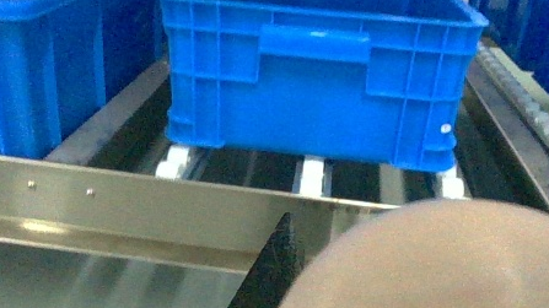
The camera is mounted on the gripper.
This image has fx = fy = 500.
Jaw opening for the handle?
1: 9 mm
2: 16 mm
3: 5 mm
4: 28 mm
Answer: 4: 28 mm
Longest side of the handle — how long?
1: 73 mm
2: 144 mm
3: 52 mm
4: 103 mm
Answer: 4: 103 mm
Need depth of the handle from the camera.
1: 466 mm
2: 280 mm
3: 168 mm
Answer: 1: 466 mm
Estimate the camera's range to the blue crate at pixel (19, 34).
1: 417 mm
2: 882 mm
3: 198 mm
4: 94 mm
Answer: 1: 417 mm
